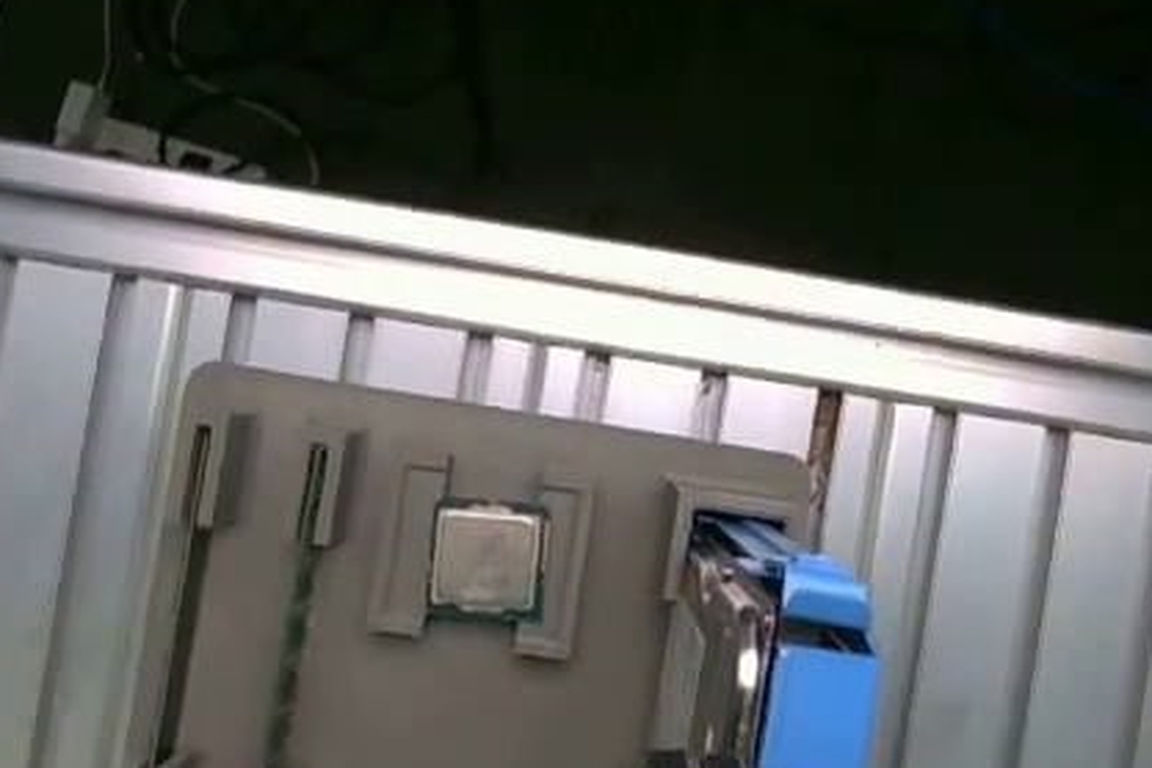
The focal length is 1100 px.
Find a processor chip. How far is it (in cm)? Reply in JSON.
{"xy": [487, 553], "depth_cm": 34.5}
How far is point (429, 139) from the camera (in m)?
1.20
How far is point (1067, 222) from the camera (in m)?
1.23
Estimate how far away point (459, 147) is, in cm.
120.2
